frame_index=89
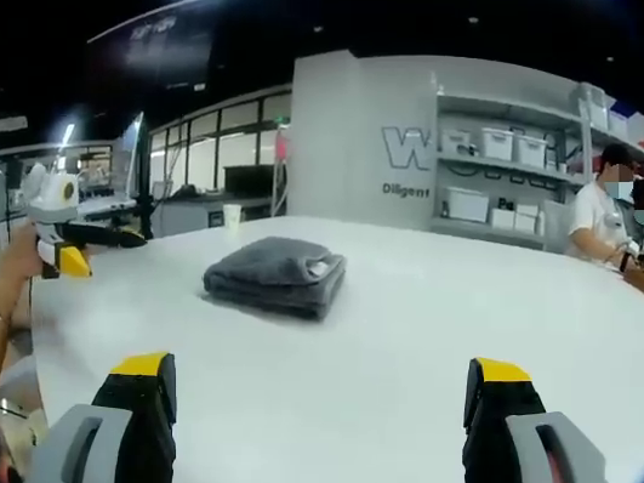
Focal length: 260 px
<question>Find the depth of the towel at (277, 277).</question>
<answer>0.31 metres</answer>
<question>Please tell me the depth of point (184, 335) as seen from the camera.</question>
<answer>0.25 metres</answer>
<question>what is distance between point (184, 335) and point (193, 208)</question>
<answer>2.33 metres</answer>
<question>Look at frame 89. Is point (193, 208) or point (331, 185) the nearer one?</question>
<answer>Point (193, 208)</answer>
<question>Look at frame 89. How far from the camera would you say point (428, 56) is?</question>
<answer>2.19 metres</answer>
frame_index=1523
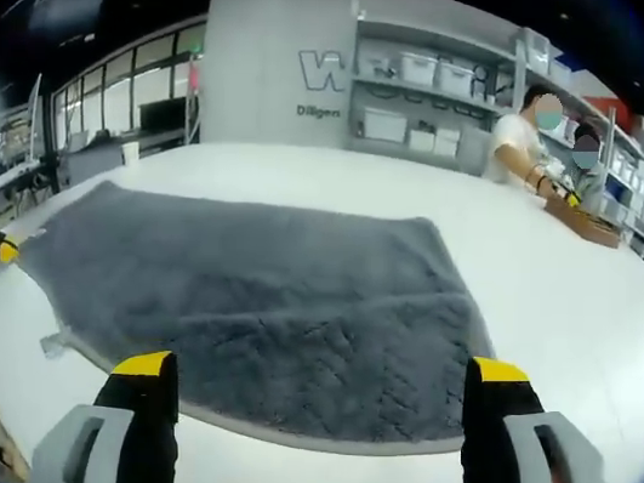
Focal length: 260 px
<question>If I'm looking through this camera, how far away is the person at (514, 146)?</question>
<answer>0.92 metres</answer>
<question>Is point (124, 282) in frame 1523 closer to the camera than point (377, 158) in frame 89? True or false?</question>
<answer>True</answer>
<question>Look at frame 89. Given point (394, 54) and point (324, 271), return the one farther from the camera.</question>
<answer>Point (394, 54)</answer>
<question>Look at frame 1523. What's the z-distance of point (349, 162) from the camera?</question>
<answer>0.84 metres</answer>
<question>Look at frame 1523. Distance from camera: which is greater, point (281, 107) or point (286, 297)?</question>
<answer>Point (281, 107)</answer>
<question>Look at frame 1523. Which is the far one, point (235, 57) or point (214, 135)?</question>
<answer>Point (214, 135)</answer>
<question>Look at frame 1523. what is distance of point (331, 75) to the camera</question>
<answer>2.27 metres</answer>
